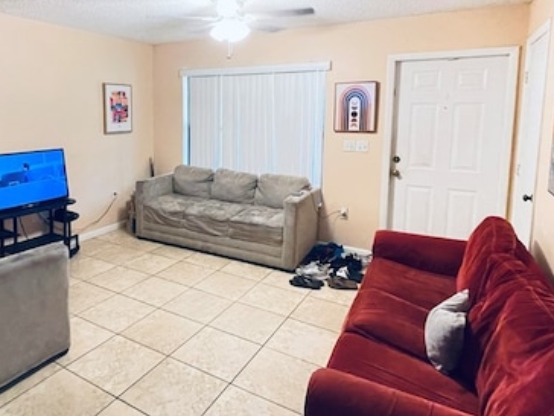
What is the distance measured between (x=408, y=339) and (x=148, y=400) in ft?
4.42

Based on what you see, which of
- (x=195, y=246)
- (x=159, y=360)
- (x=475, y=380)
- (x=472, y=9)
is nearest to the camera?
(x=475, y=380)

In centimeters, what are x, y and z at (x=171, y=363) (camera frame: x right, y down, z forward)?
(-66, 92, 246)

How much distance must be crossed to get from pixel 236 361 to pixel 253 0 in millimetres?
2637

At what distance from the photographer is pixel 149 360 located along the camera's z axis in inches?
97.0

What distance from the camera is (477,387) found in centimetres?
185

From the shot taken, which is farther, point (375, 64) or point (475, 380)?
point (375, 64)

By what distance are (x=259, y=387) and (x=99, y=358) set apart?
0.98 m

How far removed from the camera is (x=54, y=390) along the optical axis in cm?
213

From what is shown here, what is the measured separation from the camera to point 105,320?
283cm

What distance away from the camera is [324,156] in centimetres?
448

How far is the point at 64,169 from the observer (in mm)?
3838

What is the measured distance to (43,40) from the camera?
3.48 metres

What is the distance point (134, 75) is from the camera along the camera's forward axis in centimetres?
473

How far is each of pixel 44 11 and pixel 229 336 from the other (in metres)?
3.15

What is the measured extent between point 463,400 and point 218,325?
1.59 meters

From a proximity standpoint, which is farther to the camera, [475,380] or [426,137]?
[426,137]

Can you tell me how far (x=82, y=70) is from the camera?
157 inches

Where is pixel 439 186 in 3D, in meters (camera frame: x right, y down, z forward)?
(1.49, -0.25, 4.17)

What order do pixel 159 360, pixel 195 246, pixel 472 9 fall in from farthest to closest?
pixel 195 246, pixel 472 9, pixel 159 360

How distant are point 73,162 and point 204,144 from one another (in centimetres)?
165

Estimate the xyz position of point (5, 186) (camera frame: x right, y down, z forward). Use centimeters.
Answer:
(-251, -18, 327)

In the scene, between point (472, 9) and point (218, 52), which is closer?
point (472, 9)
